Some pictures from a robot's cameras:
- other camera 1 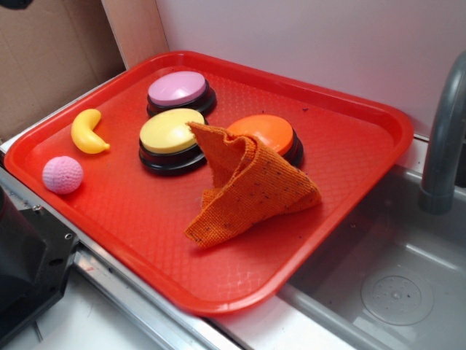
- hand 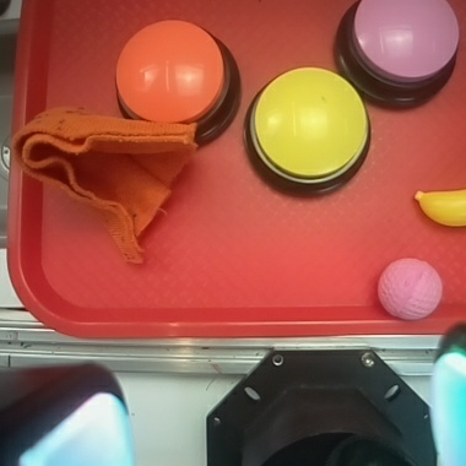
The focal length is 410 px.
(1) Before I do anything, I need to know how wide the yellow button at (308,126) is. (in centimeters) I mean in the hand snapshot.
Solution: 7.4cm
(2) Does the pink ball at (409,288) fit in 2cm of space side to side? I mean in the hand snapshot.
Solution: nope
